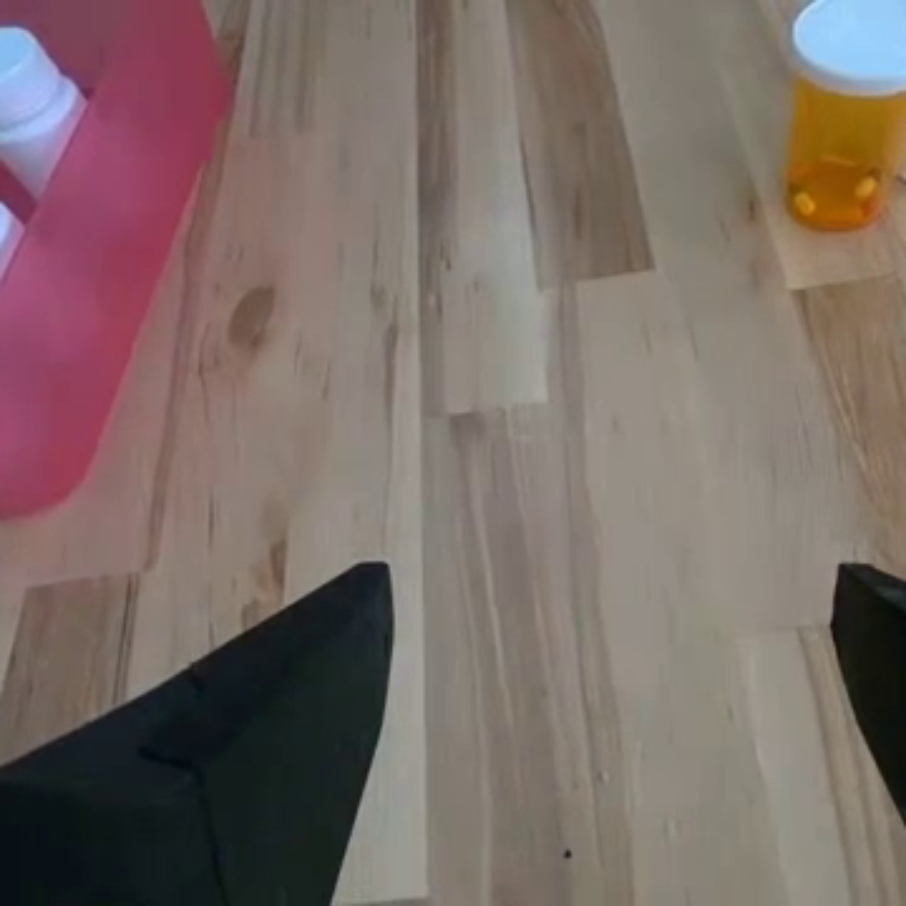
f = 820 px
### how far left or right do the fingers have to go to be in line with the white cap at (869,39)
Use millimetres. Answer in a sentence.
My estimate is 89mm right.

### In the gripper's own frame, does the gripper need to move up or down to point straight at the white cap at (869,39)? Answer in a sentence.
Shift up.

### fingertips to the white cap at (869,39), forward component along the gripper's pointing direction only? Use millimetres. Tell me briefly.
About 181mm along the axis.

